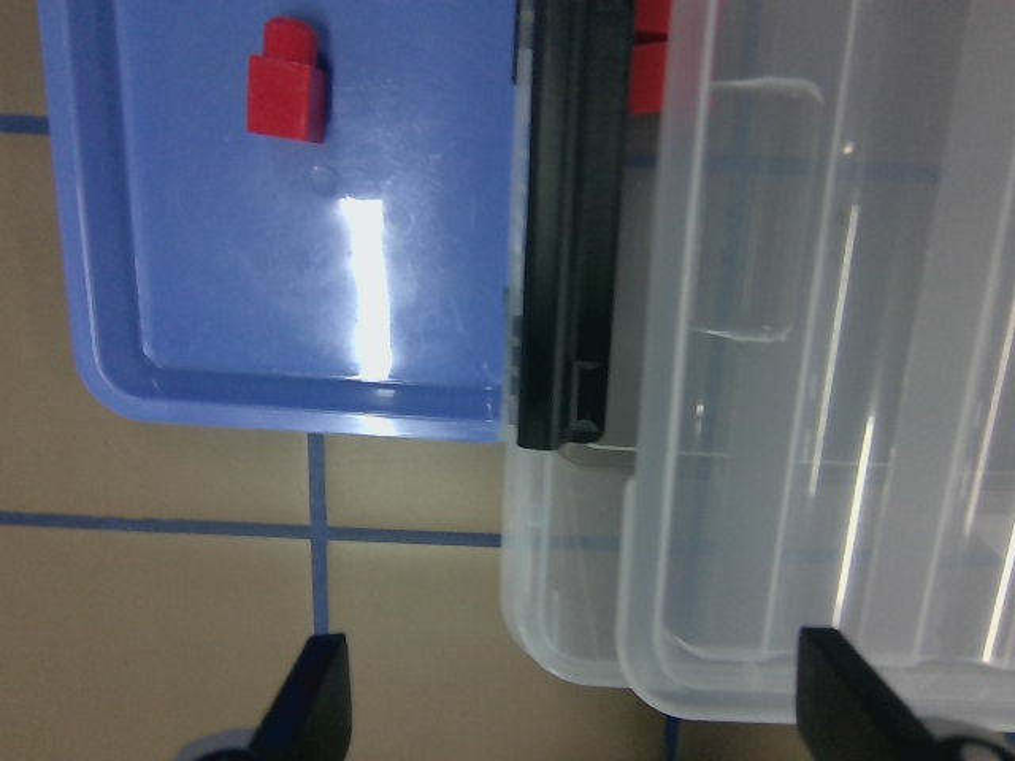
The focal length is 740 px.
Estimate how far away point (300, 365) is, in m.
0.421
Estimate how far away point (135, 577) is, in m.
0.458
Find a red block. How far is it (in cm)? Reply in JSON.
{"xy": [287, 86], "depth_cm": 36.1}
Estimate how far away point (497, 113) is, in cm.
38.8
